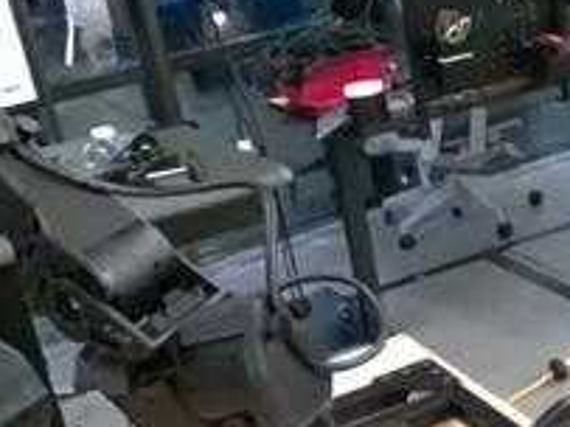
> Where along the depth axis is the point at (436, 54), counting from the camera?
That's 2.380 meters.
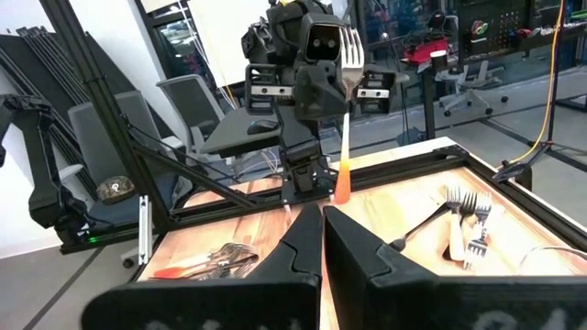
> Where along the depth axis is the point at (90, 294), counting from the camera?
That's 1.932 meters.
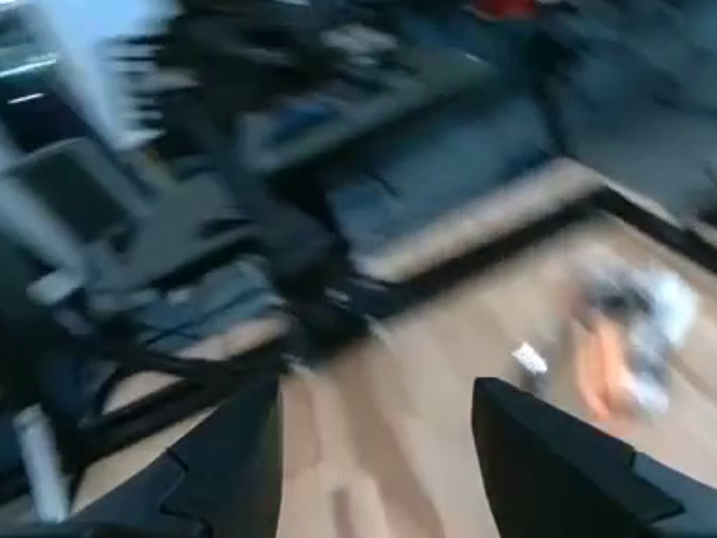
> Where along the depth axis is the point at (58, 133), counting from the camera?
That's 3.427 meters.
